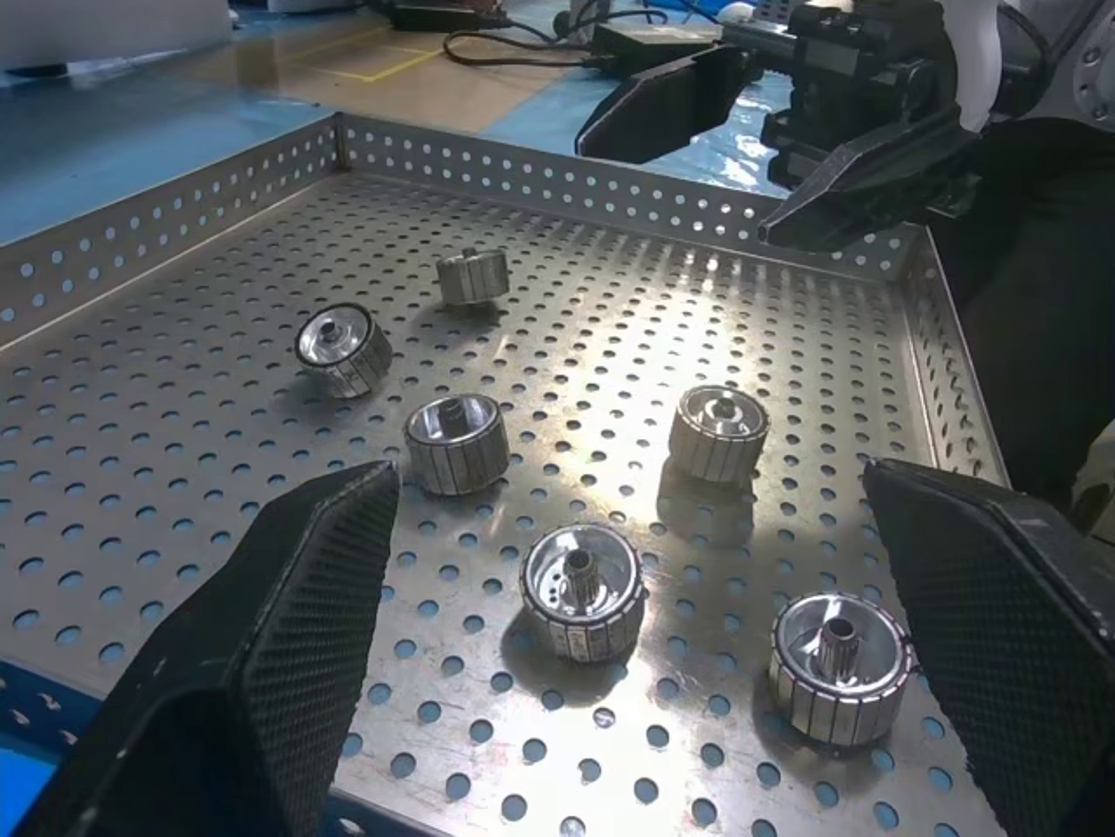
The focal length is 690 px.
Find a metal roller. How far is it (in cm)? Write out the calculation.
Location: (455, 435)
Edges: (446, 397), (470, 492)
Apparent size = √((470 − 446)² + (492 − 397)²) = 98 px
True size ≈ 3.7 cm
Distance from the camera = focal length × true size / apparent size = 690 × 3.7 / 98 = 26.1 cm
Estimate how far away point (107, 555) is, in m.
0.22
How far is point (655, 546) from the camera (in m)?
0.24
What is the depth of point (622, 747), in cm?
18.1
